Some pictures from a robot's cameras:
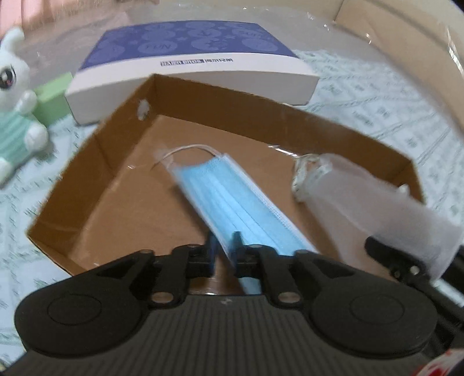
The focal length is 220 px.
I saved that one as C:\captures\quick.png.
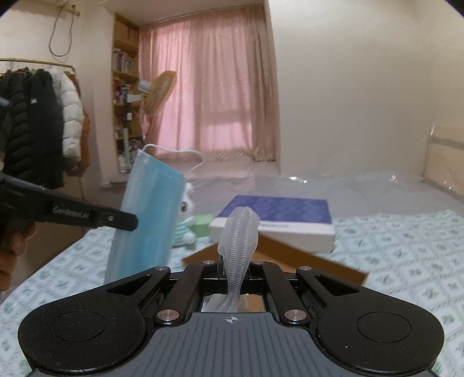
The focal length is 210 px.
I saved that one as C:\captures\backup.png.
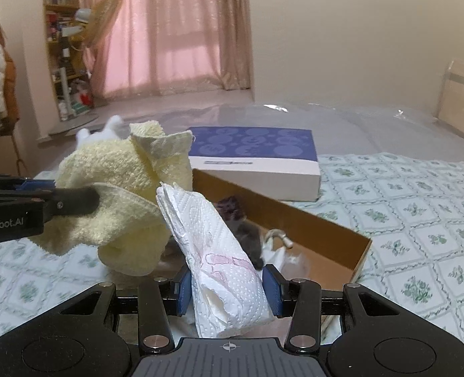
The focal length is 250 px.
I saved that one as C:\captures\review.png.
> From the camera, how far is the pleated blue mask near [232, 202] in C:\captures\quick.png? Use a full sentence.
Relative to the camera, the pleated blue mask near [232, 202] in C:\captures\quick.png sits at a depth of 20.1 centimetres.
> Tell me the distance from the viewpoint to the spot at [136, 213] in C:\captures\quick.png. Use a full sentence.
Seen from the camera, the spot at [136, 213] in C:\captures\quick.png lies at a depth of 19.0 centimetres.
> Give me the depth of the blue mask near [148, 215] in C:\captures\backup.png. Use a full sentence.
As far as I can tell, the blue mask near [148, 215] in C:\captures\backup.png is 23.6 centimetres from the camera.
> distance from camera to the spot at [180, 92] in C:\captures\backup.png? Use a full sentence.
As far as I can tell, the spot at [180, 92] in C:\captures\backup.png is 202.4 centimetres from the camera.
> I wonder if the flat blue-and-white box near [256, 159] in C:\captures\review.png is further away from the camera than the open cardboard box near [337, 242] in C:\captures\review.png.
yes
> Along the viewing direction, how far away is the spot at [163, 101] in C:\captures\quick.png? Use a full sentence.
The camera sees the spot at [163, 101] in C:\captures\quick.png at a depth of 24.2 centimetres.
